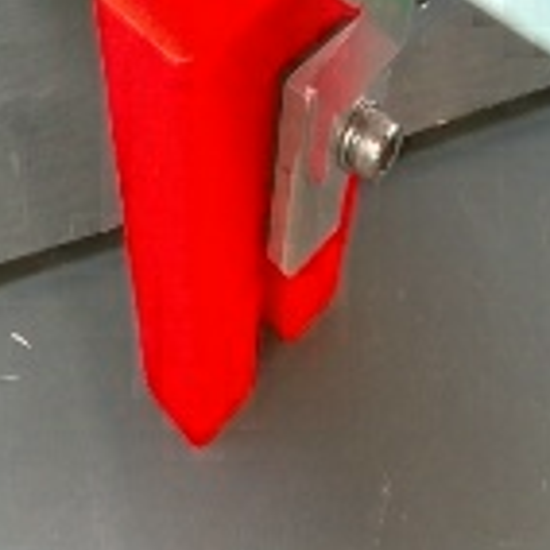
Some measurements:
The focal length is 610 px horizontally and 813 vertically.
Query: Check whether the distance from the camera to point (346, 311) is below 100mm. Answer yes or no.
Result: no
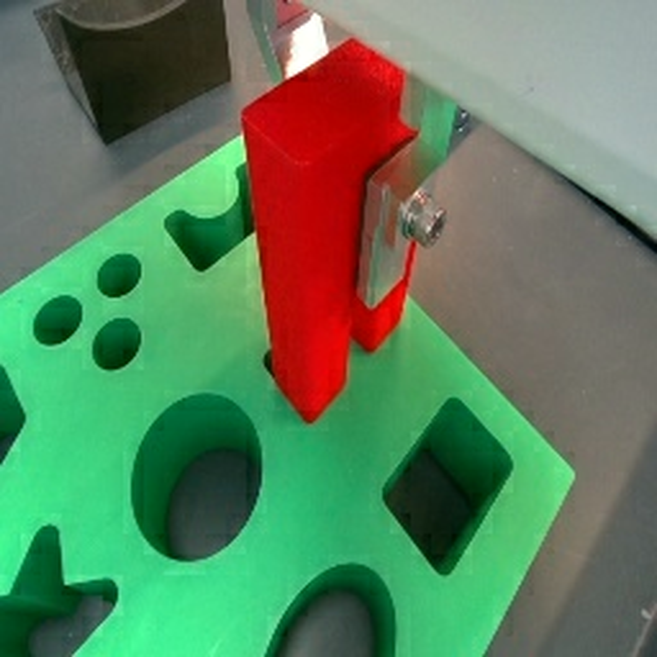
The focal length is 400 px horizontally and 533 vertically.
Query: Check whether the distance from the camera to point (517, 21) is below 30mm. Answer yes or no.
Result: no
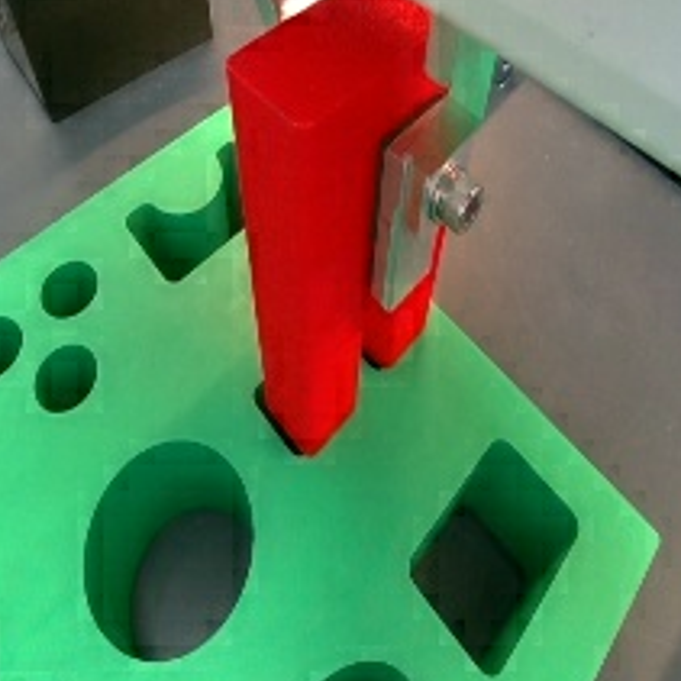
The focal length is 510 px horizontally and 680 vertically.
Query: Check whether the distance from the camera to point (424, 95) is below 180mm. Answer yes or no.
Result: yes
